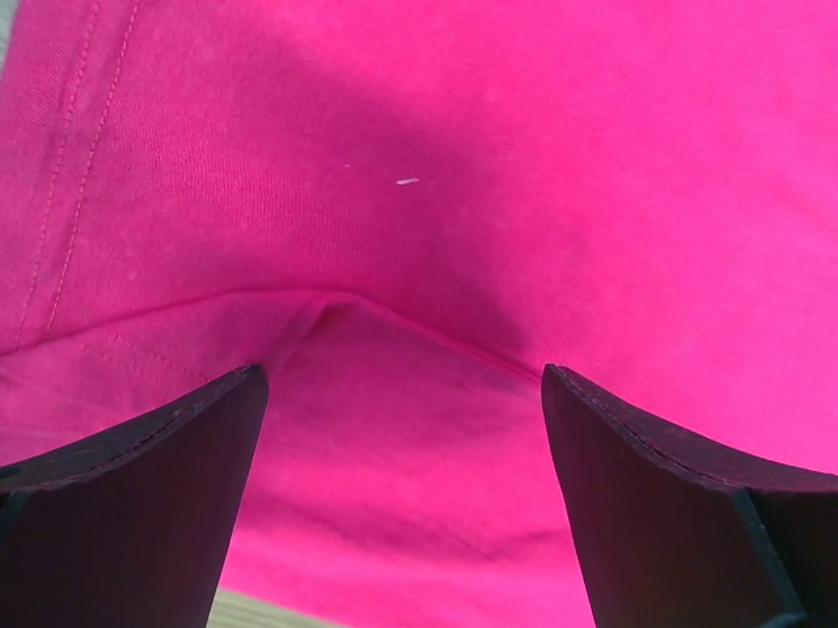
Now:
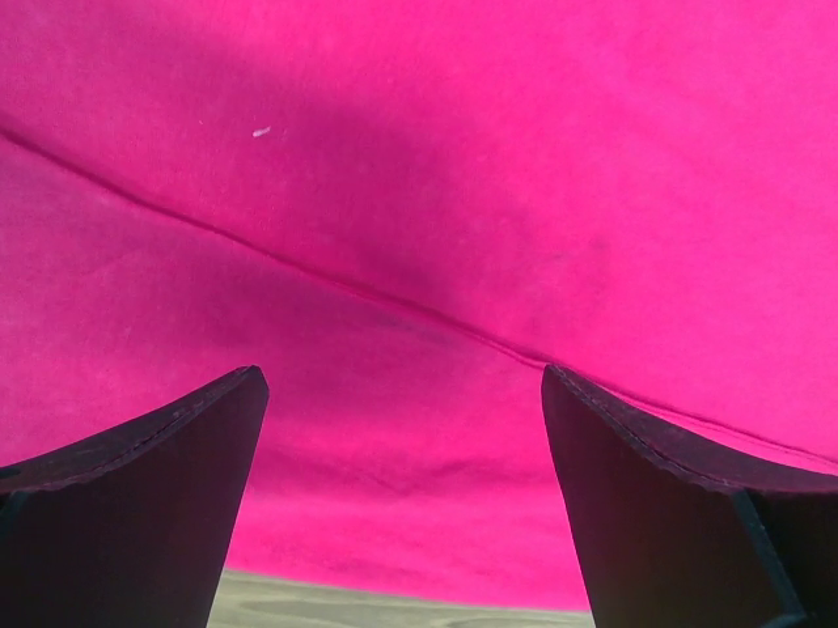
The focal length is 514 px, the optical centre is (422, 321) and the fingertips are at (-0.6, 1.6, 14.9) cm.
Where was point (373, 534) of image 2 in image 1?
[447, 595]
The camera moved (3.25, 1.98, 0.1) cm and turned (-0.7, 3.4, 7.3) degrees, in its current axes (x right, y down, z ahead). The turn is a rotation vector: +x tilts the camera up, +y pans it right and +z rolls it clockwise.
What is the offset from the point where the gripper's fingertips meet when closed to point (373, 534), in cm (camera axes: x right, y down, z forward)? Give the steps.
Match in image 1: (447, 595)
Lens distortion: small
Corrected for the turn = (447, 595) rotated by (0.7, -3.4, -7.3) degrees = (450, 583)
Parallax in x = 450 - 373 = 77 px
Pixels from centre = 450 - 422 = 28 px
Depth = (focal length · move right - pixels from centre · move ahead) / parallax = (514 · 3.25 - 28 · 0.1) / 77 = (1670.5 - 2.8) / 77 = 1667.7 / 77 = 21.7 cm
Right of the camera = (x - centre x) · depth / focal length = (373 - 422) · 21.7 / 514 = -2.1 cm
Down from the camera = (y - centre y) · depth / focal length = (534 - 321) · 21.7 / 514 = 9.0 cm
From the fingertips = (right, down, depth) - fingertips = (-2.1, 9.0, 21.7) - (-0.6, 1.6, 14.9) = (-1.5, 7.4, 6.8) cm
Would closing now pinch that exact spot? no
